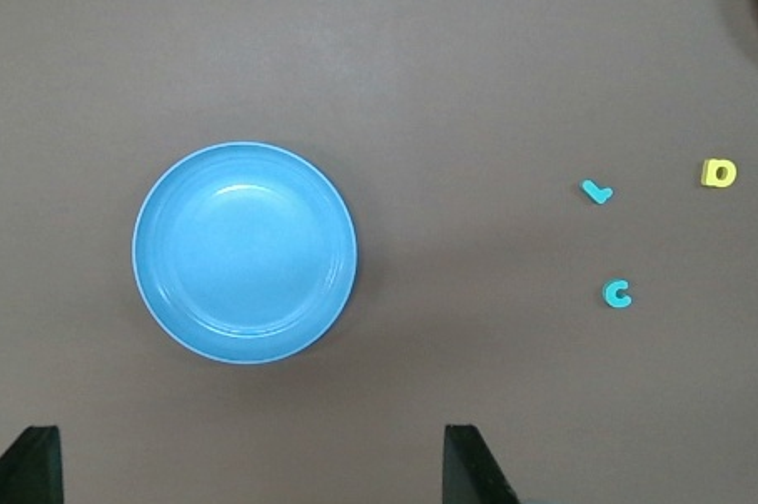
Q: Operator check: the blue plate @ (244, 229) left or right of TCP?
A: left
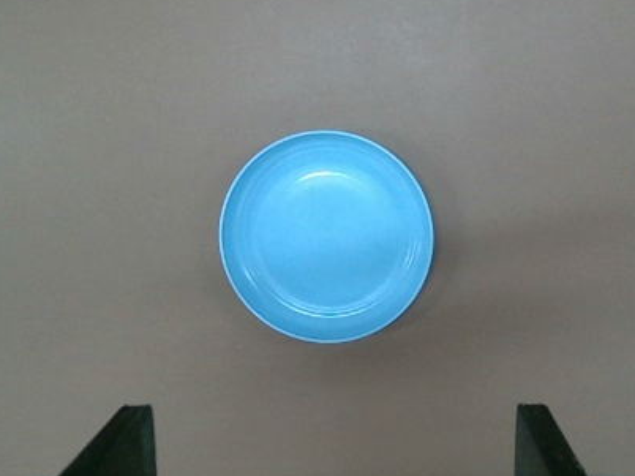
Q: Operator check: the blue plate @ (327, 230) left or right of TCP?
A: left
